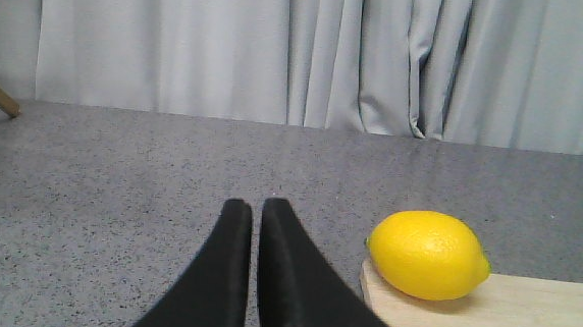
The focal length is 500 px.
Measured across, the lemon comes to 0.073 m.
